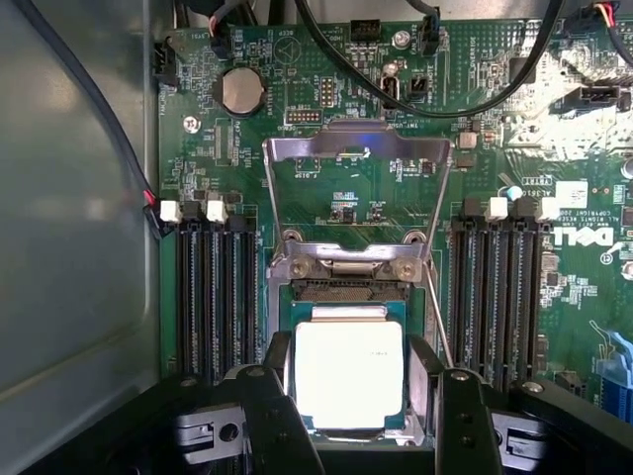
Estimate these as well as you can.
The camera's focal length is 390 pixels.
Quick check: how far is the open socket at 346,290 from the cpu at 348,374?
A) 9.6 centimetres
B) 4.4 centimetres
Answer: B
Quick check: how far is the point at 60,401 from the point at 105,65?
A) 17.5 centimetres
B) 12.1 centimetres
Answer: B
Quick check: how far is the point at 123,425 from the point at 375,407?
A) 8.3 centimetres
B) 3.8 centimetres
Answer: A
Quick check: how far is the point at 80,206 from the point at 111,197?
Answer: 1.8 centimetres
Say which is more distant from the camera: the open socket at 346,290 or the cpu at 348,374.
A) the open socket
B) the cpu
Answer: A
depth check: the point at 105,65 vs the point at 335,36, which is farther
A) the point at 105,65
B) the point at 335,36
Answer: B
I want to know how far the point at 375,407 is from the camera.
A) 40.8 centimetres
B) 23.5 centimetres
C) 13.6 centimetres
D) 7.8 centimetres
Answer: C
